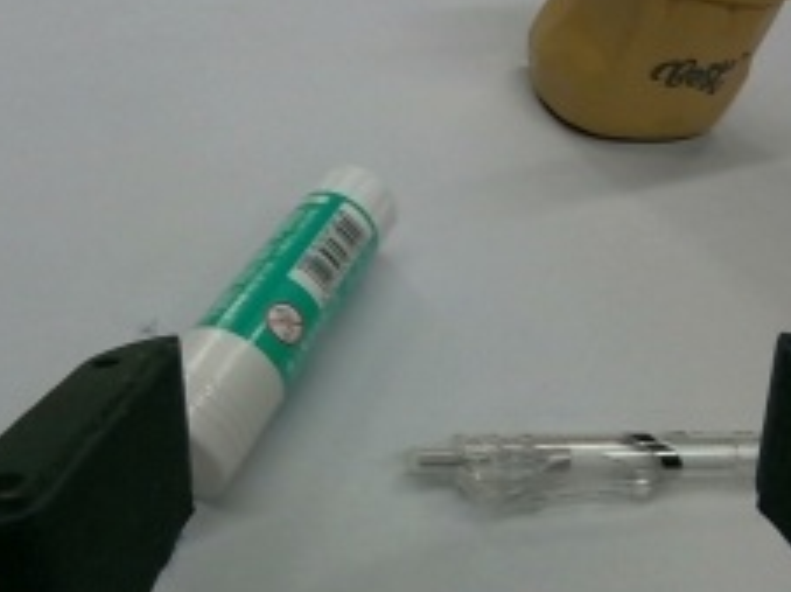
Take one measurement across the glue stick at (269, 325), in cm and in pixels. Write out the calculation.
Actual size ≈ 2.3 cm
Endpoints: (220, 295), (306, 349)
Apparent size = sqrt((306 - 220)^2 + (349 - 295)^2) = 102 px
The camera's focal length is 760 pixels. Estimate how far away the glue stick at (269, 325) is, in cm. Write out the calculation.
Depth = focal length * actual size / apparent size = 760 * 2.3 / 102 = 17.1 cm
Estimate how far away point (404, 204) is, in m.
0.243
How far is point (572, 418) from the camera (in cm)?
19.7
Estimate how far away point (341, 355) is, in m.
0.195
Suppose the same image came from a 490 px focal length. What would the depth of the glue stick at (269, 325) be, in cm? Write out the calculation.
Depth = focal length * actual size / apparent size = 490 * 2.3 / 102 = 11.0 cm
